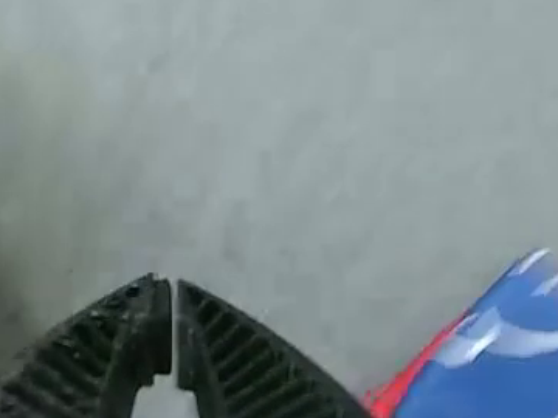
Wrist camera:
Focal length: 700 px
<question>What is the distance between the camera and the bare grey table @ (237,59)?</question>
<answer>Around 14.0 inches</answer>
<question>How far from the camera would you say the spot at (501,347) is?</question>
<answer>Around 12.5 inches</answer>
<question>Would the spot at (10,305) be farther from the viewpoint than the spot at (239,3)?</question>
<answer>No</answer>
<question>Does the gap between the lens and the spot at (450,132) exceed 30 inches?</question>
<answer>No</answer>
<question>Judging from the image, how far is the spot at (450,132) from the bare grey table @ (237,59)?</question>
<answer>Around 4.6 inches</answer>
<question>i need the depth for the spot at (518,271)</question>
<answer>Around 13.0 inches</answer>
<question>The spot at (399,0) — depth?</question>
<answer>Around 14.9 inches</answer>
<question>How far does the camera sit from the spot at (425,274)?</question>
<answer>Around 14.0 inches</answer>
